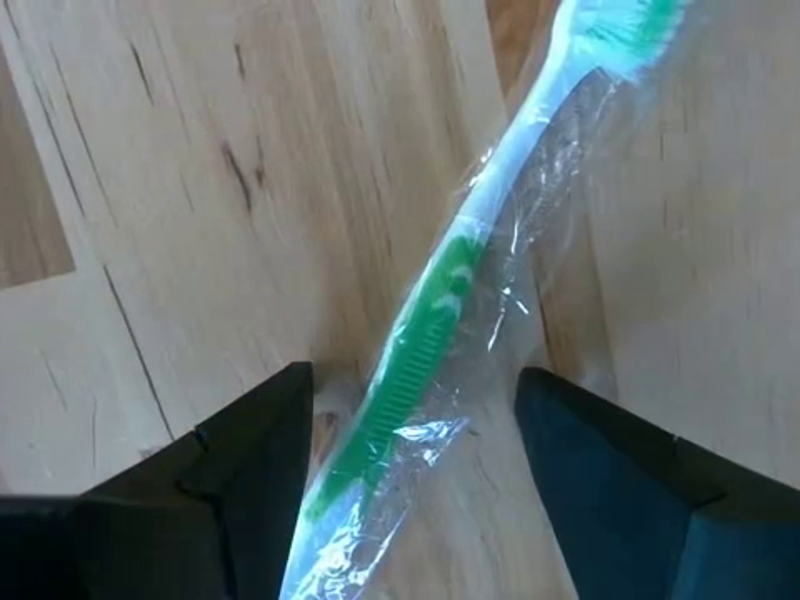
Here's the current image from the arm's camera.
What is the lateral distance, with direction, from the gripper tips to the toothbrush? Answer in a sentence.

The arm's lateral step to align the jaws with the toothbrush is 28 millimetres to the right.

